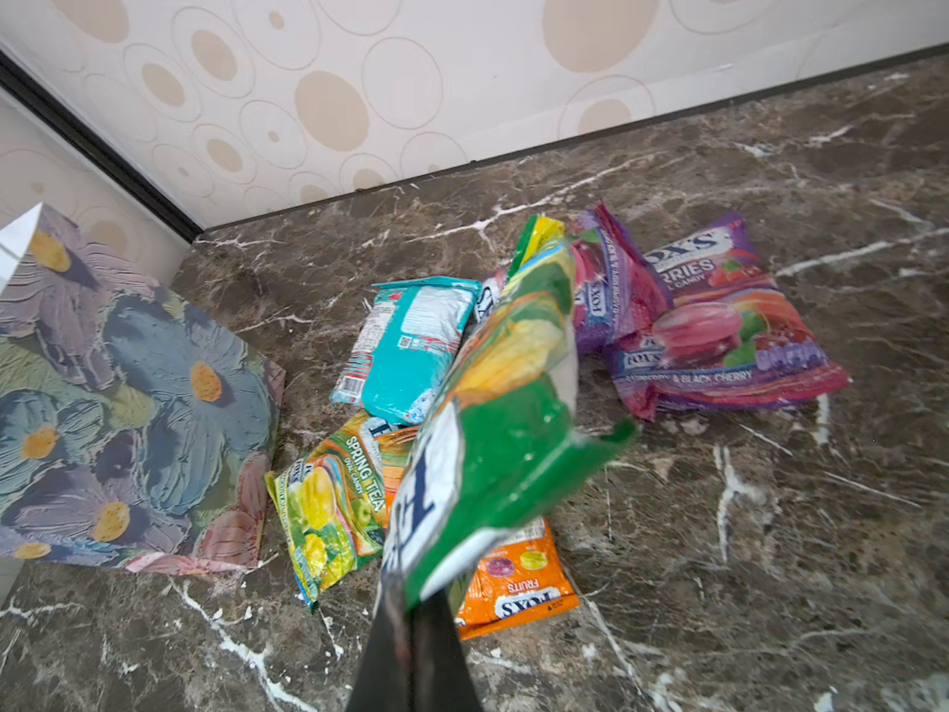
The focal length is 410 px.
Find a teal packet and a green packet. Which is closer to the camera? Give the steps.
Teal packet: at (404, 349), depth ≈ 39.3 cm
Green packet: at (444, 522), depth ≈ 7.6 cm
Compare the depths: 7.6 < 39.3
Closer to the camera: green packet
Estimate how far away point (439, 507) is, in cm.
7.8
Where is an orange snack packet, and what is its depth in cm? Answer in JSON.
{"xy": [521, 591], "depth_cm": 26.9}
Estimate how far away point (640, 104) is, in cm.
45.6
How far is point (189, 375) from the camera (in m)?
0.360
